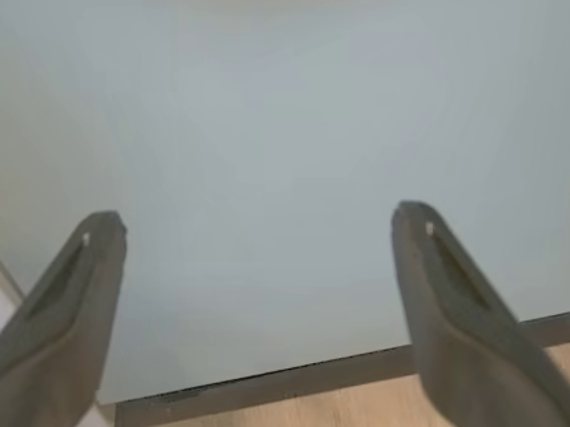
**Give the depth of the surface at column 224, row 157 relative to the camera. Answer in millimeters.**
approximately 317 mm

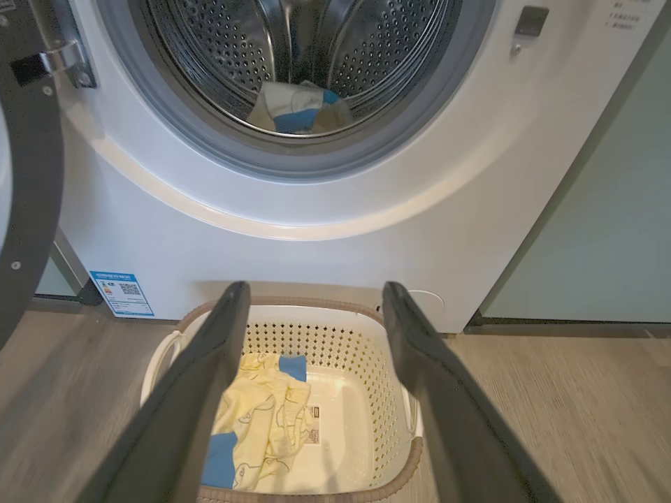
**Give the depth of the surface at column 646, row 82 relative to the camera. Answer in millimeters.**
approximately 303 mm

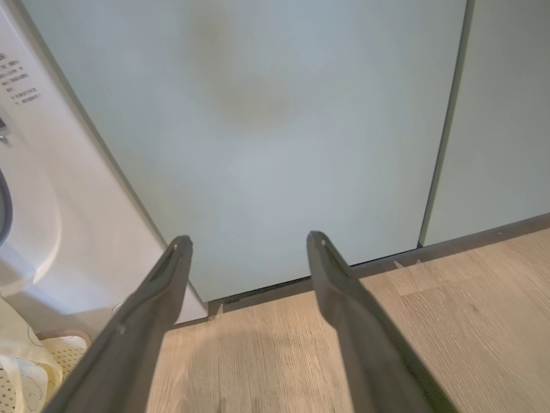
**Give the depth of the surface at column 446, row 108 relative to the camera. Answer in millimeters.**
approximately 358 mm

